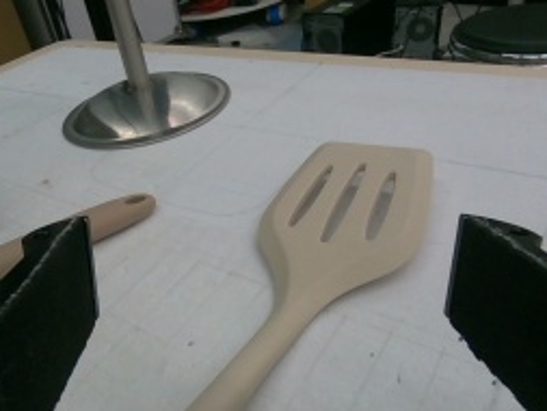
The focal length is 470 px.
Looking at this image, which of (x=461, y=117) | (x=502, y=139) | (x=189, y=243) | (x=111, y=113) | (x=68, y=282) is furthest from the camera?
(x=111, y=113)

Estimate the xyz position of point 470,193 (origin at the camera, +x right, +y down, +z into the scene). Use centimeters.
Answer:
(10.1, -0.6, 25.7)

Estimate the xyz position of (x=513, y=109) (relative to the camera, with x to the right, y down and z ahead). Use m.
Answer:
(0.154, -0.062, 0.324)

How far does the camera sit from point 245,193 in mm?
281

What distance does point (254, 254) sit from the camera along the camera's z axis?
23.5cm

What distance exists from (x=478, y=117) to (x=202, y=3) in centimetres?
284.6

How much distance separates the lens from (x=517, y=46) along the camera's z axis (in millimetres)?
991

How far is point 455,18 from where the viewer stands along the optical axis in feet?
8.23

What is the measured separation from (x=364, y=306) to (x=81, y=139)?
0.27 metres

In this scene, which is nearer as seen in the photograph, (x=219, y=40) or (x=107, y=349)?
(x=107, y=349)

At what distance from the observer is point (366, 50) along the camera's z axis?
5.777 feet

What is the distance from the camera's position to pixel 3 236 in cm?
27.1

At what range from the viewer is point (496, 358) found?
0.295 feet

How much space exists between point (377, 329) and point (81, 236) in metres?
0.14

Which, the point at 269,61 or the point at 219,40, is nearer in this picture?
the point at 269,61

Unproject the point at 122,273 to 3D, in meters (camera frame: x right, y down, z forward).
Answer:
(-0.078, 0.035, 0.233)

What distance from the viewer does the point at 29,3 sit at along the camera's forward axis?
1879 mm

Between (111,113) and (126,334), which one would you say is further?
(111,113)

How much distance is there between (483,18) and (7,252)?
1.19m

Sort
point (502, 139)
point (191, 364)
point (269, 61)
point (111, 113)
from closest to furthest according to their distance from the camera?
point (191, 364) < point (502, 139) < point (111, 113) < point (269, 61)

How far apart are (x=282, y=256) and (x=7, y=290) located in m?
0.16

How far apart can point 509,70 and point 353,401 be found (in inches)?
12.01

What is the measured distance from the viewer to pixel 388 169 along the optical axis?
0.25 m
